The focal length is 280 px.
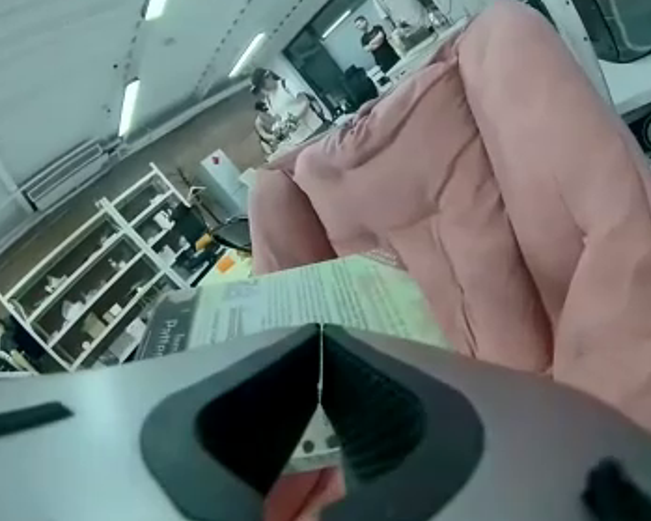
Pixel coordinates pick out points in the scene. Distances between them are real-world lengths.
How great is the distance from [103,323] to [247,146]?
3.87 metres

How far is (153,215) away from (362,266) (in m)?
4.86

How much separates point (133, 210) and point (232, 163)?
6.204ft

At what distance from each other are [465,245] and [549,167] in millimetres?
190

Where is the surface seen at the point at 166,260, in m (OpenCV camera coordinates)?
(-2.525, 0.090, 4.227)

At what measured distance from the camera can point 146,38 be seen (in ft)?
7.55

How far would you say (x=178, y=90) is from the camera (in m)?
4.16

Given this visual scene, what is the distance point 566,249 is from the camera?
254 mm

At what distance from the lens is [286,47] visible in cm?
420.8

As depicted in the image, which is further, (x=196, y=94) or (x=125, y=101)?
(x=196, y=94)

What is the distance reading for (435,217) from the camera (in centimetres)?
44.9

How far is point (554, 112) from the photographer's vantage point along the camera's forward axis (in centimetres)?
21.7

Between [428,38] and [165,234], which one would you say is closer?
[428,38]

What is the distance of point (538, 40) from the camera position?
0.21 m

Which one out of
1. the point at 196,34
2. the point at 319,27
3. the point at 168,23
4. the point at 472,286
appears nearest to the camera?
the point at 472,286

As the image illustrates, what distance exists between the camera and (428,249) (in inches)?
18.63

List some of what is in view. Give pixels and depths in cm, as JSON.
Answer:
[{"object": "seat", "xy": [540, 198], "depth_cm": 27.1}, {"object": "book", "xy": [297, 297], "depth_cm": 28.9}]

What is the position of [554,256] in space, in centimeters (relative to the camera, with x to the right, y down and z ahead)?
(26.1, 0.9, 27.7)
